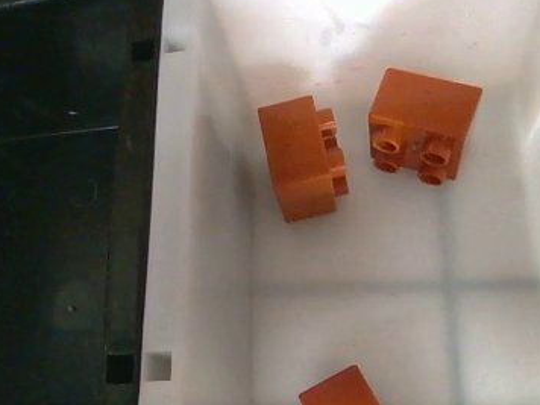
The orange-brown brick @ x=420, y=117 measures 31 mm across.
